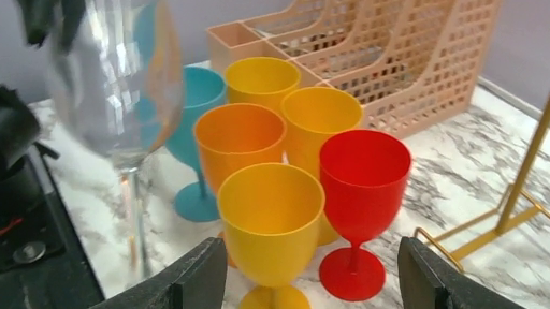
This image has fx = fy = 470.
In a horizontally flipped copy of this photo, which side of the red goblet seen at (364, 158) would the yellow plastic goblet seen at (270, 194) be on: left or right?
Right

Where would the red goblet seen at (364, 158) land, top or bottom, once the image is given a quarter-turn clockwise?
Bottom

